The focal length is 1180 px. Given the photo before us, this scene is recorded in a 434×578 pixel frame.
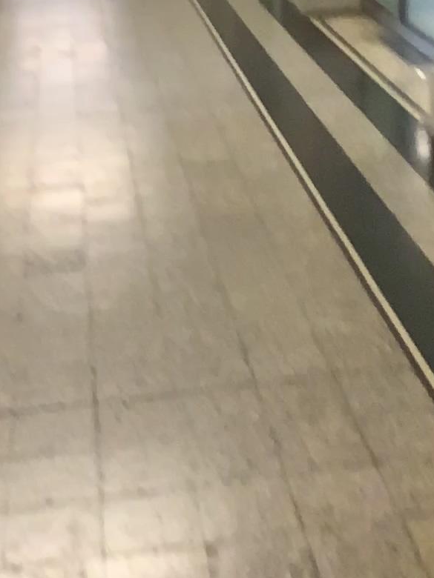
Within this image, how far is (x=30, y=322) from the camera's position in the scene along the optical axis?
336 centimetres

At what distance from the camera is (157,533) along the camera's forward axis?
2.44 meters

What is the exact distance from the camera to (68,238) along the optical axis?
392 cm

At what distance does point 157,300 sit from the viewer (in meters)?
3.46

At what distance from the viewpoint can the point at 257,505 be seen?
2512 millimetres

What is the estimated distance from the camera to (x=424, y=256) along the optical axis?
3.67 m

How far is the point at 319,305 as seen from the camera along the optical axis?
3382 mm

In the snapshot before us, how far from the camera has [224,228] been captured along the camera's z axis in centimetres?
395

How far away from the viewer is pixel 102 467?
8.77ft
